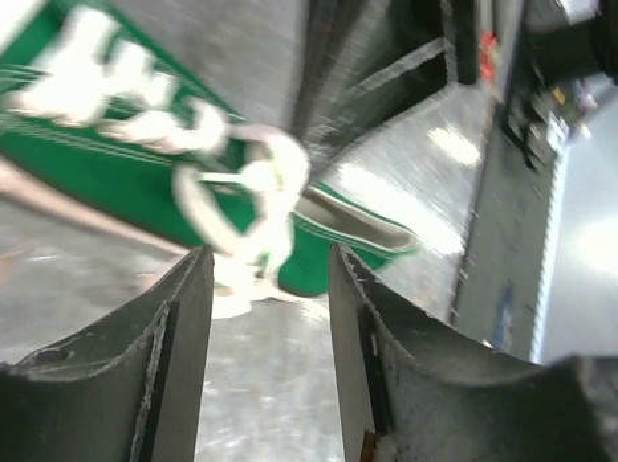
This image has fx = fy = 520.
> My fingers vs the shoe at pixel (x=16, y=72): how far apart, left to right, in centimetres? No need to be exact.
left: 9 cm
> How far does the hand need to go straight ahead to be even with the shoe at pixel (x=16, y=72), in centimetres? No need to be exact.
~7 cm
